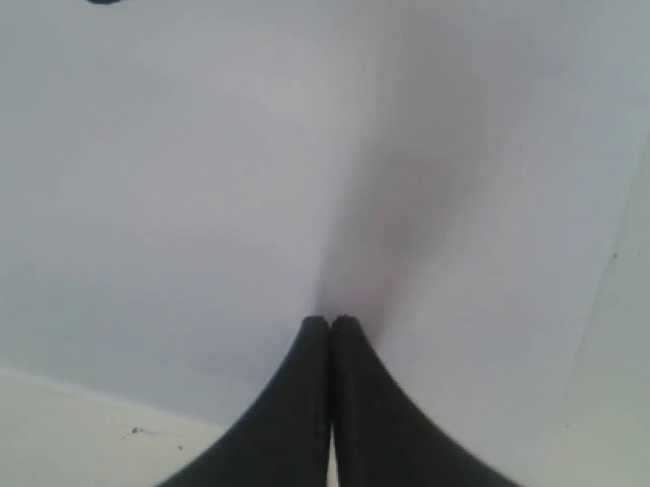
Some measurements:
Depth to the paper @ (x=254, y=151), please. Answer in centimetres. roughly 12.8 cm
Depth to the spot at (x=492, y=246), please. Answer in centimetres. roughly 13.1 cm
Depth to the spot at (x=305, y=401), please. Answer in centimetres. roughly 8.2 cm
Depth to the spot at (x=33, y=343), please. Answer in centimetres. roughly 12.8 cm
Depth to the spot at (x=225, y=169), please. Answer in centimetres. roughly 12.8 cm
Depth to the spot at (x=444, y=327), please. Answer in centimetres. roughly 13.2 cm
